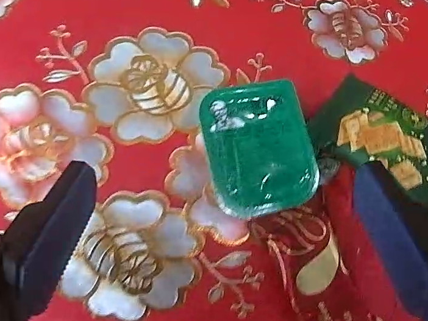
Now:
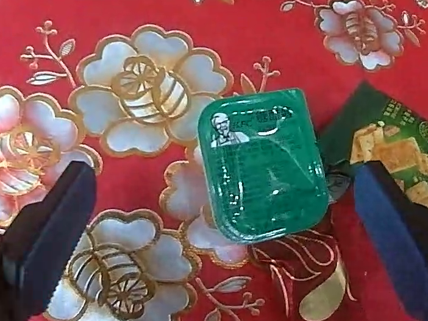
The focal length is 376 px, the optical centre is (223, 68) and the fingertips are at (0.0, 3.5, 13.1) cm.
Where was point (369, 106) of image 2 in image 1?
[355, 95]
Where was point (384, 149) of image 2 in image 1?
[368, 131]
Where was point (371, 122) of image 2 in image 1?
[357, 109]
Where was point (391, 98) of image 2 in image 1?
[376, 88]
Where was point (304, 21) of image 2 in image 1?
[293, 20]
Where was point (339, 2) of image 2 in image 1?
[326, 3]
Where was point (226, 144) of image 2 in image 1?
[224, 128]
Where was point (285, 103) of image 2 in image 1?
[277, 93]
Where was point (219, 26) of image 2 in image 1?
[216, 27]
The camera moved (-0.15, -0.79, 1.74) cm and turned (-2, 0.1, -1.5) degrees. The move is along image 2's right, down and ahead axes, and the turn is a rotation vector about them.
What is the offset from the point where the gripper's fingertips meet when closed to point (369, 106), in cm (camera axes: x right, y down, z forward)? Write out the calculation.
Match in image 1: (355, 95)
Lens distortion: large, but it mostly cancels out here
Without the rotation = (355, 95) rotated by (2, -0.1, 1.5) degrees = (353, 85)
Parallax in y = 85 - 106 = -21 px
Pixels from centre = 85 - 68 = 17 px
Depth = (focal length * move down - pixels from centre * move ahead) / parallax = (376 * (-0.79) - 17 * 1.74) / (-21) = (-297.04 - 29.58) / (-21) = -326.62 / (-21) = 15.6 cm
Right of the camera: about 6.4 cm
Down from the camera: about 1.7 cm
Offset = (right, down, depth) - fingertips = (6.4, 1.7, 15.6) - (0.0, 3.5, 13.1) = (6.4, -1.8, 2.5) cm
Is that point where the fingertips would close? no
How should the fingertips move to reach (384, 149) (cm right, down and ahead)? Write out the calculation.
Match in image 1: (368, 131)
Lens distortion: large, but it mostly cancels out here
Without the rotation = (368, 131) rotated by (2, -0.1, 1.5) degrees = (365, 121)
Parallax in y = 121 - 149 = -28 px
Pixels from centre = 121 - 68 = 53 px
Depth = (focal length * move down - pixels from centre * move ahead) / parallax = (376 * (-0.79) - 53 * 1.74) / (-28) = (-297.04 - 92.22) / (-28) = -389.26 / (-28) = 13.9 cm
Right of the camera: about 6.5 cm
Down from the camera: about 3.3 cm
Offset = (right, down, depth) - fingertips = (6.5, 3.3, 13.9) - (0.0, 3.5, 13.1) = (6.5, -0.2, 0.8) cm
Is that point where the fingertips would close? no
